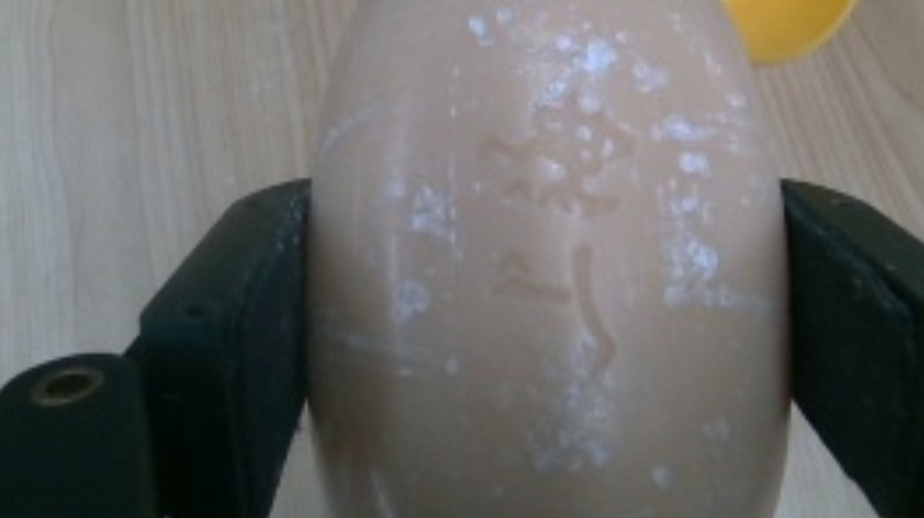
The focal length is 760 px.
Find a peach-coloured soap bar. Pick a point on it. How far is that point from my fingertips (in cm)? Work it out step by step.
Where the fingertips would meet: at (542, 239), depth ≈ 11.2 cm
Peach-coloured soap bar: at (547, 250), depth ≈ 7.1 cm
Forward = object depth - fingertip depth = 7.1 - 11.2 = -4.1 cm
Right of the fingertips ≈ -0.3 cm
Down from the fingertips ≈ -0.1 cm
Distance = sqrt(forward^2 + right^2 + down^2) = sqrt((-4.1)^2 + (-0.3)^2 + (-0.1)^2) = 4.1 cm
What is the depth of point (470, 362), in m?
0.070
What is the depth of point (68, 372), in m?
0.065
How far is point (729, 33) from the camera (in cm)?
8.3
